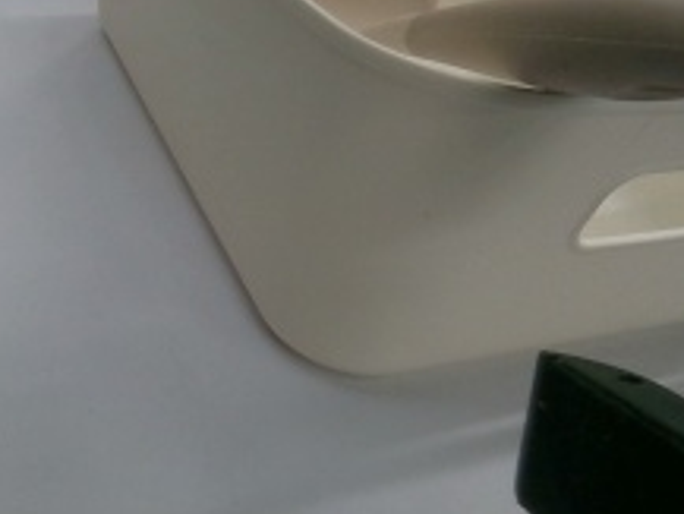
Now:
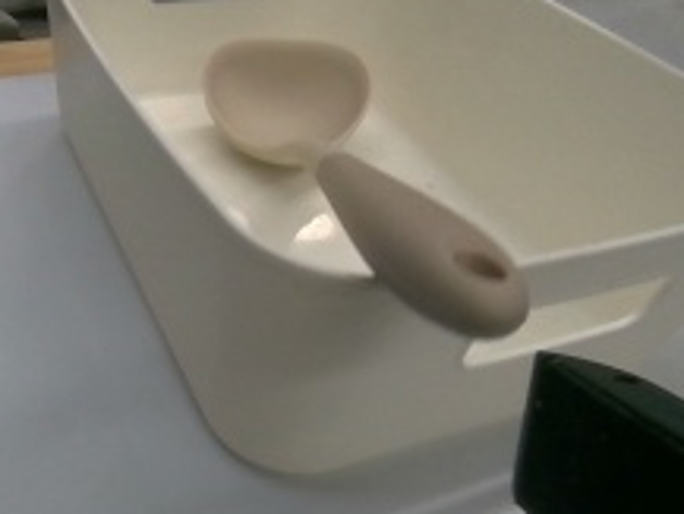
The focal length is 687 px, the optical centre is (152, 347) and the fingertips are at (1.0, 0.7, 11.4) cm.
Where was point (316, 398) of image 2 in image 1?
[415, 266]
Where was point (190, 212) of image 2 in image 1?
[280, 38]
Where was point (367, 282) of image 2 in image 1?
[516, 93]
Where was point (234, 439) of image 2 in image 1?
[296, 338]
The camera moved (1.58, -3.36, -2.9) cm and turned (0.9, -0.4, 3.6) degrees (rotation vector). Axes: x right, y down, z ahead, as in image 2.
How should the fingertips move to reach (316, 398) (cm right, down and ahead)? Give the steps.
Match in image 1: (415, 266)
Lens distortion: small
Without the rotation = (415, 266) rotated by (-0.9, 0.4, -3.6) degrees = (415, 260)
Disparity in y = 260 - 398 = -138 px
Pixels from centre = 260 - 347 = -87 px
Depth = (focal length × move down - pixels from centre × move ahead) / disparity = (687 × (-3.36) - (-87) × (-2.9)) / (-138) = (-2308.32 - 252.3) / (-138) = -2560.62 / (-138) = 18.6 cm
Right of the camera = (x - centre x) × depth / focal length = (316 - 152) × 18.6 / 687 = 4.4 cm
Down from the camera = (y - centre y) × depth / focal length = (398 - 347) × 18.6 / 687 = 1.4 cm
From the fingertips = (right, down, depth) - fingertips = (4.4, 1.4, 18.6) - (1.0, 0.7, 11.4) = (3.4, 0.7, 7.2) cm
If I closed now, would that point be between the fingertips? no
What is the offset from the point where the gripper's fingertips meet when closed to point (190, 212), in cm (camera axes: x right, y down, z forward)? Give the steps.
Match in image 1: (280, 38)
Lens distortion: small
Without the rotation = (280, 38) rotated by (-0.9, 0.4, -3.6) degrees = (265, 43)
Disparity in y = 43 - 212 = -169 px
Pixels from centre = 43 - 347 = -304 px
Depth = (focal length × move down - pixels from centre × move ahead) / disparity = (687 × (-3.36) - (-304) × (-2.9)) / (-169) = (-2308.32 - 881.6) / (-169) = -3189.92 / (-169) = 18.9 cm
Right of the camera = (x - centre x) × depth / focal length = (190 - 152) × 18.9 / 687 = 1.0 cm
Down from the camera = (y - centre y) × depth / focal length = (212 - 347) × 18.9 / 687 = -3.7 cm
From the fingertips = (right, down, depth) - fingertips = (1.0, -3.7, 18.9) - (1.0, 0.7, 11.4) = (0.0, -4.4, 7.5) cm
If I closed now, would that point be between the fingertips? no
